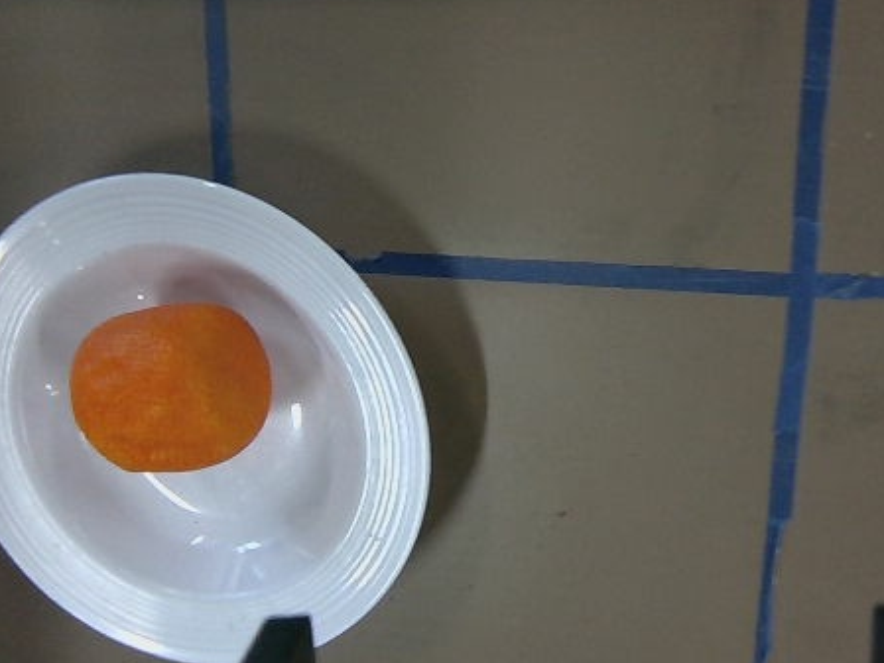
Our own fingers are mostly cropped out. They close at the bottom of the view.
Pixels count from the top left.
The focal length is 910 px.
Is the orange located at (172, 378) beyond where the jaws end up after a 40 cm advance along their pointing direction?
No.

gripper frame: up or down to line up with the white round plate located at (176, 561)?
Down.

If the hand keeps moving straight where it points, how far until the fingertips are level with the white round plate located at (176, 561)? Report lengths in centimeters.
~26.2 cm.

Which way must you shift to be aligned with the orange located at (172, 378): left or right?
Left.

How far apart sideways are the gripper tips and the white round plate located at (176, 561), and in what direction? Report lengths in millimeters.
Left: 175 mm.

